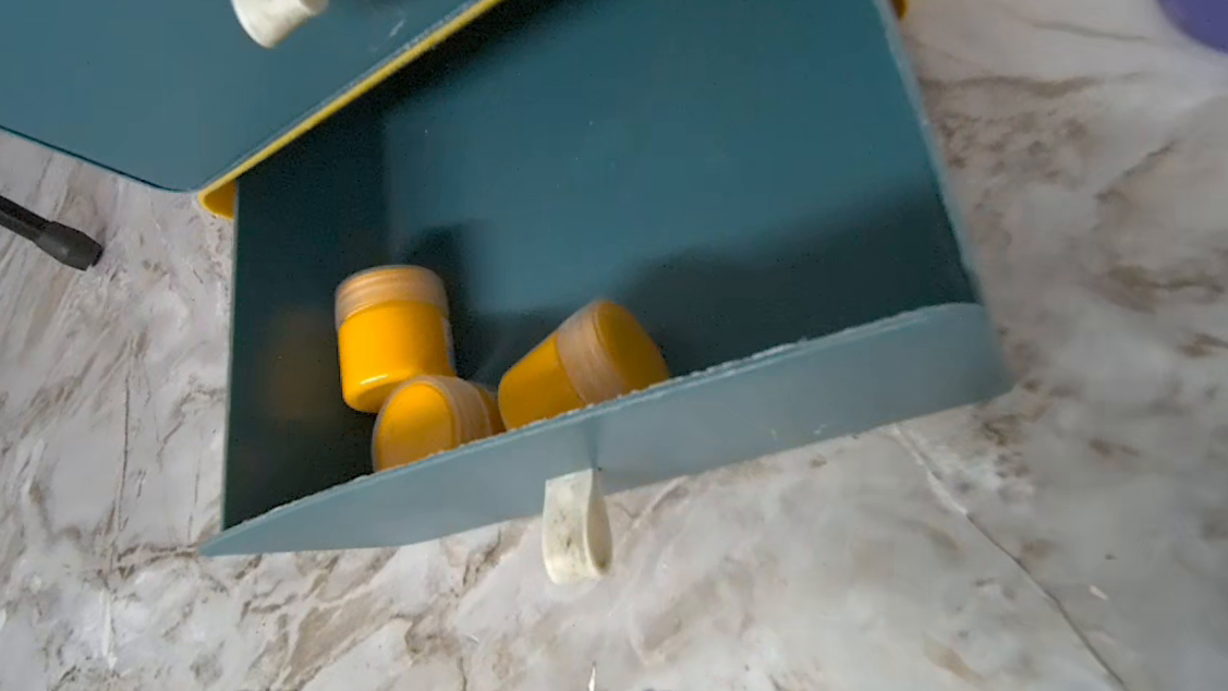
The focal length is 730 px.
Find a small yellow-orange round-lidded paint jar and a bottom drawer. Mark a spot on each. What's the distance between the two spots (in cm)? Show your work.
Small yellow-orange round-lidded paint jar: pixel (386, 303), depth ≈ 21.6 cm
Bottom drawer: pixel (663, 144), depth ≈ 21.4 cm
Difference in the image plane ≈ 9.2 cm
Depth difference = 21.6 - 21.4 = 0.2 cm
Distance = √(difference in the image plane² + depth difference²) = √(9.2² + 0.2²) = 9.2 cm
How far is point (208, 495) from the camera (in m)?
0.300
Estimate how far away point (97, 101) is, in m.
0.166
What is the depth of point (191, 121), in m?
0.177
